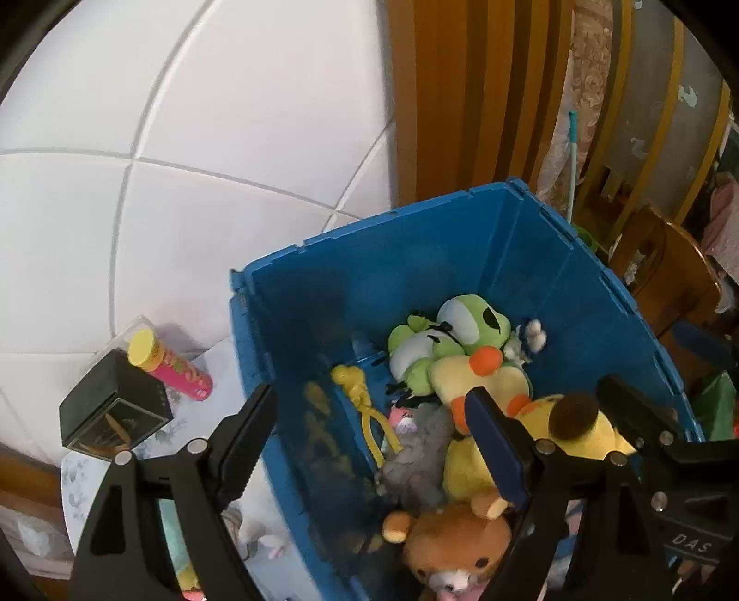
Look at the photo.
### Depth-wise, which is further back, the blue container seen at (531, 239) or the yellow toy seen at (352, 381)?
The yellow toy

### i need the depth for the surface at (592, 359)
29.3 centimeters

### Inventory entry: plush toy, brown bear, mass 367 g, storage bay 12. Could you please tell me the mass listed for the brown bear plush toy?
The listed mass is 367 g.

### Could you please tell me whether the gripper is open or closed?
The gripper is open, with its black fingers spread apart.

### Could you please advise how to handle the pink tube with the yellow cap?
Grip gently around its body, please.

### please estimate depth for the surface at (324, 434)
29.0 centimeters

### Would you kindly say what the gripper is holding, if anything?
The gripper does not appear to be holding anything.

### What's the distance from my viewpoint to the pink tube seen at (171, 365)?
40.8 centimeters

